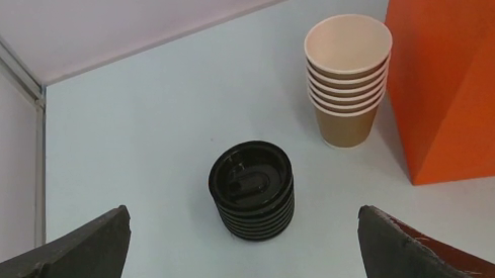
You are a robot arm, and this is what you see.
[request] Which way does the cup travel if it's shoved inward, toward the photo's middle, left or right?
[reply] left
[request] Which way should the camera pan to bring the cup to the centre of the view, left or right?
[reply] right
